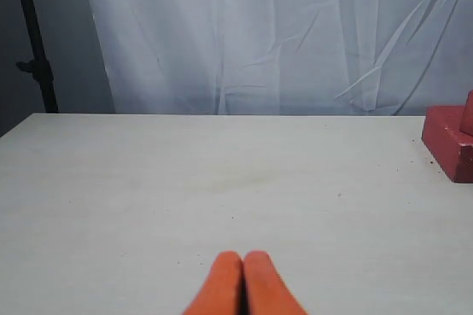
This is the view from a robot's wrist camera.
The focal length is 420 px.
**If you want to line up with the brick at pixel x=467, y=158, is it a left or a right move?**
right

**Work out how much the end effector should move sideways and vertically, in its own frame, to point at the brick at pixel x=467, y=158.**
Move the gripper 10.1 in to the right and 3.2 in down.

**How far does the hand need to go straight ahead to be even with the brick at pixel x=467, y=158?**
About 13.9 in, forward only.

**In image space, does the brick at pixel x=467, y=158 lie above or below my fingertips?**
In the photo, the brick at pixel x=467, y=158 is above the fingertips.

